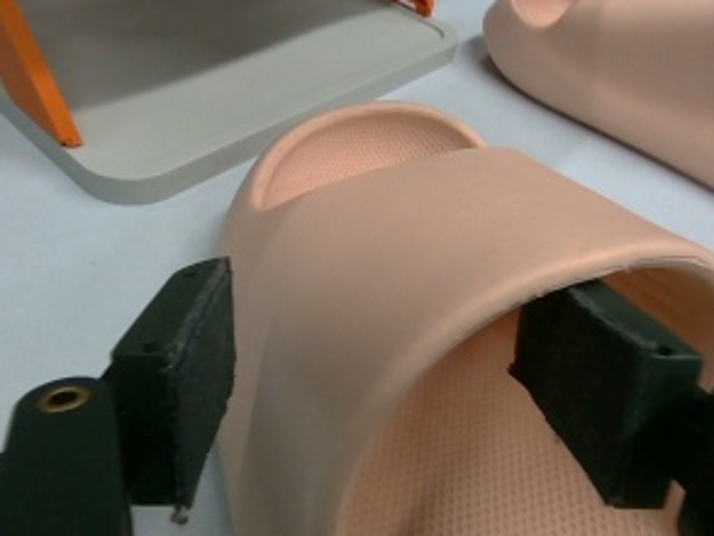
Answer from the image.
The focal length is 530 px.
Could you check if pixel (144, 520) is closer to the camera than 5 cm? True or false? Answer: False.
Is it more than 50 cm from the camera to pixel (583, 86)? True or false? Answer: False.
What's the depth of pixel (162, 420) in this frame? Roughly is fine. Answer: From the viewpoint of this photo, pixel (162, 420) is 7 cm away.
depth of pixel (115, 288)
Roughly is fine. Answer: The distance between the lens and pixel (115, 288) is 16 cm.
How far off is pixel (32, 361) from whoever took this picture? Roughly is fine. Answer: The camera is separated from pixel (32, 361) by 14 cm.
